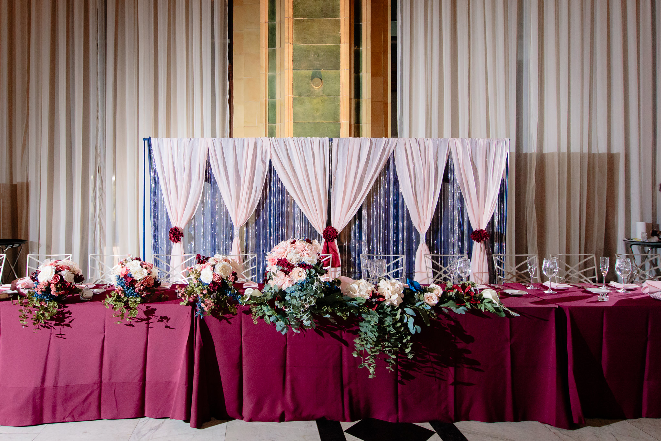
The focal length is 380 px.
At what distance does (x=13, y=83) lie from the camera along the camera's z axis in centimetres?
582

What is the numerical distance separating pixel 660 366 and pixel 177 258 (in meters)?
4.86

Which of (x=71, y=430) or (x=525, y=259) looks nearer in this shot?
(x=71, y=430)

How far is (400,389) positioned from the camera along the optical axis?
91.2 inches

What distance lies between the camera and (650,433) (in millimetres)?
2242

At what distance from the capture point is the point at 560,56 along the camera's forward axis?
570 centimetres

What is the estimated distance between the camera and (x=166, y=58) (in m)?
5.94

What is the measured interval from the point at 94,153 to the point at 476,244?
5.87 metres

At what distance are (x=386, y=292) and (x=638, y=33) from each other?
21.1 ft

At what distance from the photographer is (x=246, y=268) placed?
5289 mm

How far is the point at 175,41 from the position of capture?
236 inches

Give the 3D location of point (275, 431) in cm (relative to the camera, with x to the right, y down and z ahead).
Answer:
(-33, 126, 228)

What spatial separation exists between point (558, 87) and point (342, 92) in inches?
127

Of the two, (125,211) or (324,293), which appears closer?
(324,293)

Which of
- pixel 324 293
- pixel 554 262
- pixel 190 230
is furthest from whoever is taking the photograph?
pixel 190 230

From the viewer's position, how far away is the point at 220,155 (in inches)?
200

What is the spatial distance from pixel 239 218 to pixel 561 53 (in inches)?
208

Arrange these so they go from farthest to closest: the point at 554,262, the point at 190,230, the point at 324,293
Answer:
1. the point at 190,230
2. the point at 554,262
3. the point at 324,293

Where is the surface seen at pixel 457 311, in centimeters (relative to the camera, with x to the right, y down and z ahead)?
(72, 52, 218)

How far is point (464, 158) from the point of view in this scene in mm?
5086

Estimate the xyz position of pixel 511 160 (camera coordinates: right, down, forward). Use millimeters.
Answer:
(2739, -907, 5781)

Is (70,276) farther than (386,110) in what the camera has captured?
No

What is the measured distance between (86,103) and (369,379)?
6149mm
